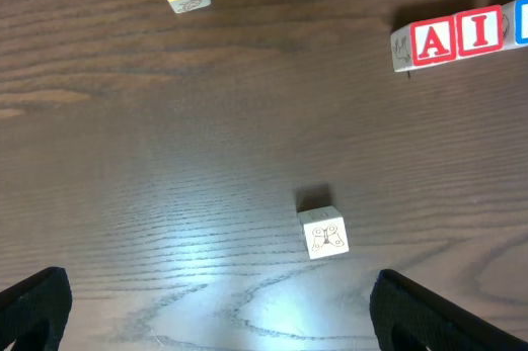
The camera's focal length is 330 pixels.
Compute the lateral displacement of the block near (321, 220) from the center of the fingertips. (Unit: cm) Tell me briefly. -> Roughly 7.9 centimetres right.
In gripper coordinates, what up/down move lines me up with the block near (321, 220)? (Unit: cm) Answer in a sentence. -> Move the gripper 7.1 centimetres down.
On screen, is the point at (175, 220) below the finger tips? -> No.
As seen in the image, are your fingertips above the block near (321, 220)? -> No.
